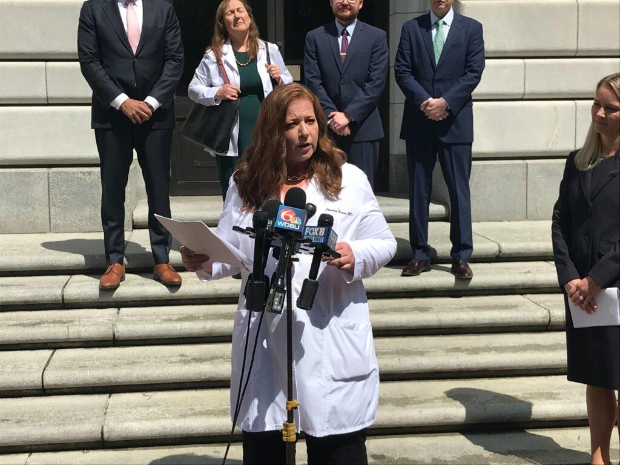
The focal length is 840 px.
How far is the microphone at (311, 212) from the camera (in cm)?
292.2
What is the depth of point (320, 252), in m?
2.898
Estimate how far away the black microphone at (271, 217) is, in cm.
291.4
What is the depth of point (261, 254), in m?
2.889
